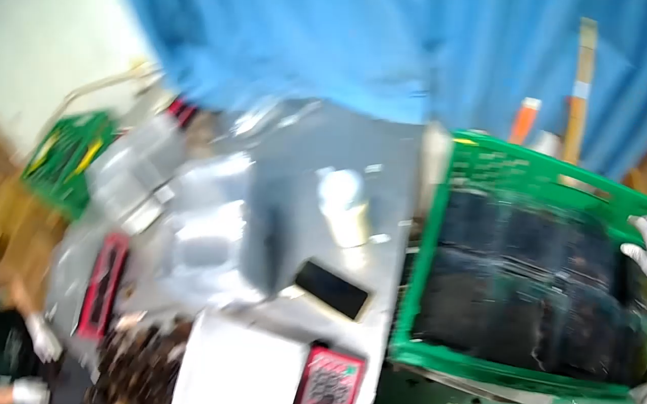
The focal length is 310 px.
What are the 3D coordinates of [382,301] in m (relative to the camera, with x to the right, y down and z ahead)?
(0.111, 0.190, 0.569)

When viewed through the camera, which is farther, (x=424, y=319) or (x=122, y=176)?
(x=122, y=176)

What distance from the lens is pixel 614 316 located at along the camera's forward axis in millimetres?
374

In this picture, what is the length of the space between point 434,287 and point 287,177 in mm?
486

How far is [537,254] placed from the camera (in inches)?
18.71

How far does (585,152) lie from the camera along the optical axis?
0.716 meters

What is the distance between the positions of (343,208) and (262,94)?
65.3cm

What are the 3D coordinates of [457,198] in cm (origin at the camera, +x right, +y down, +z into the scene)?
(27.0, -1.1, 59.6)

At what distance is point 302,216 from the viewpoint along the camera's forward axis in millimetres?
803

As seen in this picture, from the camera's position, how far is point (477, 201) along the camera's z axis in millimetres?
581

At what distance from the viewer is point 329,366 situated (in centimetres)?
47.9

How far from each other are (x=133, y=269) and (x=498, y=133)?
44.63 inches

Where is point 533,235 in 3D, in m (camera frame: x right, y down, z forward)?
(0.398, 0.057, 0.497)

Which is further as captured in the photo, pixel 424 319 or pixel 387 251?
pixel 387 251

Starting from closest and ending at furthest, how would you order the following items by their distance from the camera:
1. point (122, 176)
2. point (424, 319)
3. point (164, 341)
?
point (424, 319), point (164, 341), point (122, 176)

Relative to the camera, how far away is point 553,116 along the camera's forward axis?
732mm

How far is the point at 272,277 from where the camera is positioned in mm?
637

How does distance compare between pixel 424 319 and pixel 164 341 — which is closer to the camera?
pixel 424 319

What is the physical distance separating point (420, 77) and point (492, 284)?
1.904 feet

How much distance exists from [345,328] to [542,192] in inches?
19.86

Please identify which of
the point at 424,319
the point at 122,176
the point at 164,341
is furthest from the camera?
the point at 122,176

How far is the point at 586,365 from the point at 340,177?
0.559m

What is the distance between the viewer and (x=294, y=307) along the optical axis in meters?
0.616
